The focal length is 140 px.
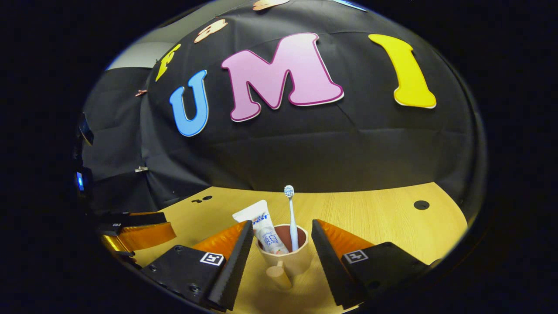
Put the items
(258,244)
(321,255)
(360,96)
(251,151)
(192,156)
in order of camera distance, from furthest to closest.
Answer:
1. (192,156)
2. (251,151)
3. (360,96)
4. (258,244)
5. (321,255)

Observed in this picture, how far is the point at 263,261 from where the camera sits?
8.13 inches

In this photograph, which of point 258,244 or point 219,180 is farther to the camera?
point 219,180

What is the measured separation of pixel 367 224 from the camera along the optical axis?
24.1 centimetres

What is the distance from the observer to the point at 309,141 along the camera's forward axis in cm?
38.6

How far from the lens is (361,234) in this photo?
21.8cm

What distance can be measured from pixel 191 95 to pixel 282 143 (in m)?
0.477

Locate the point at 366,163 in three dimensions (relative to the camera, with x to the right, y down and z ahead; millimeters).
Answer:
(253, 8, 350)

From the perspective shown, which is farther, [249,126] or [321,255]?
[249,126]

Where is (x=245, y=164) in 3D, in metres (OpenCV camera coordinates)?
(-0.131, 0.012, 0.530)

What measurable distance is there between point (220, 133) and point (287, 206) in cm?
38.2

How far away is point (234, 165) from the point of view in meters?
0.561

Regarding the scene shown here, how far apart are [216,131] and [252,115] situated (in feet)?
0.606

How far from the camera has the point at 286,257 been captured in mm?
136

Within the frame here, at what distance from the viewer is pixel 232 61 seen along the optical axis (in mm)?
349

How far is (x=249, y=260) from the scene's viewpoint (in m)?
0.211

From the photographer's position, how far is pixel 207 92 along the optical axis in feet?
1.408

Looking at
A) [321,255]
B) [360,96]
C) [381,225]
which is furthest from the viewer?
[360,96]

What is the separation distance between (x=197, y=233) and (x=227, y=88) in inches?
21.19

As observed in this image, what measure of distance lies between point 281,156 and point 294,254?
34.2 cm

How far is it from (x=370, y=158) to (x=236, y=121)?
44.0cm

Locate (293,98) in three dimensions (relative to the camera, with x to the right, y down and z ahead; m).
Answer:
(0.038, -0.193, 0.342)

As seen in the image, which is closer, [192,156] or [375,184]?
[375,184]
